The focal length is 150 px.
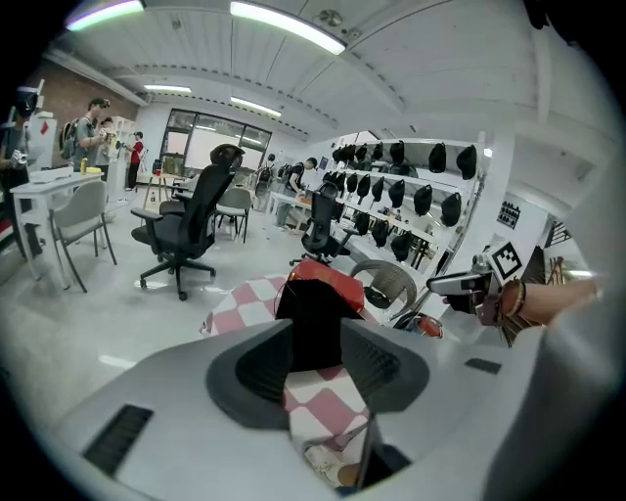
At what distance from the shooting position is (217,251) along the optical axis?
1631 millimetres

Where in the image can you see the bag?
[313, 308]

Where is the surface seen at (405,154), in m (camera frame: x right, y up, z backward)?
(1.077, 1.140, -1.445)

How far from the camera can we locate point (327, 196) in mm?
1499

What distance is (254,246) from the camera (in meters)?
2.125

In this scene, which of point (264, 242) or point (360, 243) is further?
point (264, 242)

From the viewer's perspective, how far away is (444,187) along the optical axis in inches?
35.60

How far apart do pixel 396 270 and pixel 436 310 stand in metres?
0.818

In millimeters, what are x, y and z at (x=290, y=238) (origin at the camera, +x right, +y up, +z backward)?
(-528, 203, -2941)

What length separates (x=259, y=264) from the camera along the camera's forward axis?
174.6 centimetres

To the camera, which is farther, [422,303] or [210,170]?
[422,303]

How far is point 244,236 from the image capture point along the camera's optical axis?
2.087 m

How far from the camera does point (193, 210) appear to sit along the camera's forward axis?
74.0 cm

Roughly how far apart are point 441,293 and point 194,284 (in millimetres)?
1571

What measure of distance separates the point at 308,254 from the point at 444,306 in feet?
6.290

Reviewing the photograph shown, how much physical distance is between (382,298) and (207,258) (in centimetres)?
180.4

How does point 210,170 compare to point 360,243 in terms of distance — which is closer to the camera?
point 210,170

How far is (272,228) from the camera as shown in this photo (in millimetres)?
3122
